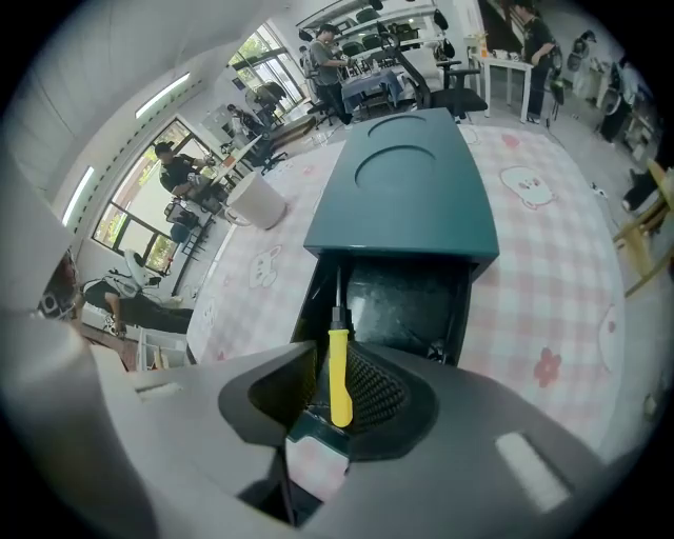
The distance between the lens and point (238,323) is 25 centimetres.
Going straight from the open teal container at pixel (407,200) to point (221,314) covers 37 centimetres.
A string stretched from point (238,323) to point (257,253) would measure 14 centimetres.
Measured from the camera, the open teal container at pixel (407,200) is 11 centimetres away.
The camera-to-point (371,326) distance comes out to 15 centimetres.
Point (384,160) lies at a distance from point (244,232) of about 36 centimetres.
